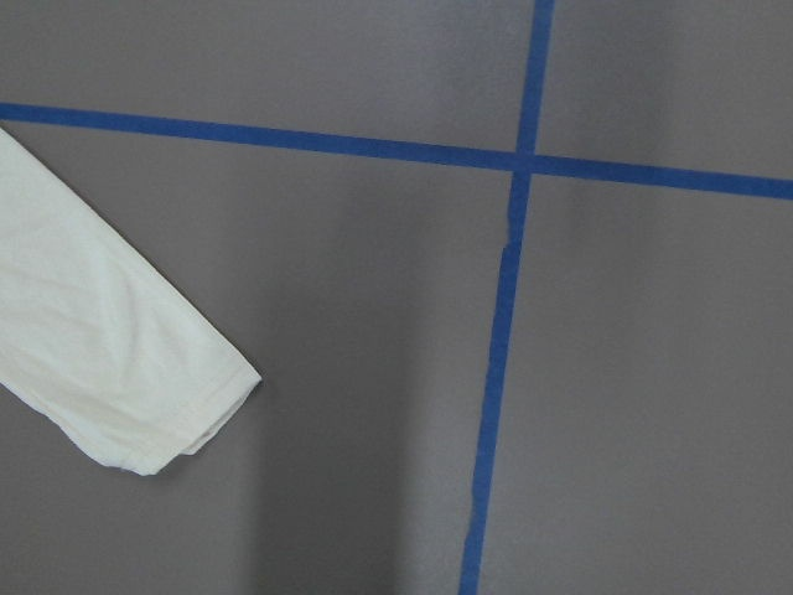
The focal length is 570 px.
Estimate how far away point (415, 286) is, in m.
0.314
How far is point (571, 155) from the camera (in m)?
0.302
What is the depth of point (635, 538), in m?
0.306
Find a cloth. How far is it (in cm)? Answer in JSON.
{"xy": [105, 350], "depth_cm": 33.1}
